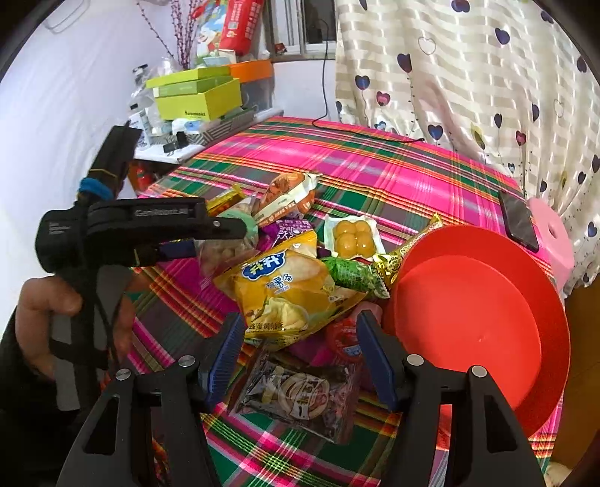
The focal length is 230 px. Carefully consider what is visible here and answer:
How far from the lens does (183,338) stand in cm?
19.2

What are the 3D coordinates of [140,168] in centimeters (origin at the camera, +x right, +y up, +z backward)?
(-78.0, 42.5, -87.4)

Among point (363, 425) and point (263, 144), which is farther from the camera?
point (263, 144)

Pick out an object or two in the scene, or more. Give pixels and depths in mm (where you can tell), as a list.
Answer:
- red bowl [480, 330]: 165 mm
- pink stool [555, 240]
- black phone [519, 221]
- yellow chip bag [285, 289]: 166 mm
- heart-patterned curtain [469, 75]
- small round red snack [343, 339]: 163 mm

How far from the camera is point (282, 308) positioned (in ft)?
0.575

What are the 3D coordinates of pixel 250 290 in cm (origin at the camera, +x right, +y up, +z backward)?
(-3.9, -2.9, -17.9)

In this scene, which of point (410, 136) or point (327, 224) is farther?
point (410, 136)

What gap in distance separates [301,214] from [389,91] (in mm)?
578

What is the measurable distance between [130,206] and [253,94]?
796mm

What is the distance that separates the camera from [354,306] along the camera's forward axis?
0.553 ft

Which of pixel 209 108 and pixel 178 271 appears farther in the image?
pixel 209 108

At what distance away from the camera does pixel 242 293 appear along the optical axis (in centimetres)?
18.2

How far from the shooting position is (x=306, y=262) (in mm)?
180

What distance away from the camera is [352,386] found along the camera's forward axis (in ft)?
0.515

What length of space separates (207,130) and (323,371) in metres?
0.626

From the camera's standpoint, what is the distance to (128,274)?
0.423 ft

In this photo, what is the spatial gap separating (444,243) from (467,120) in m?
0.490

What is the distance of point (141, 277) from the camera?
24.3cm
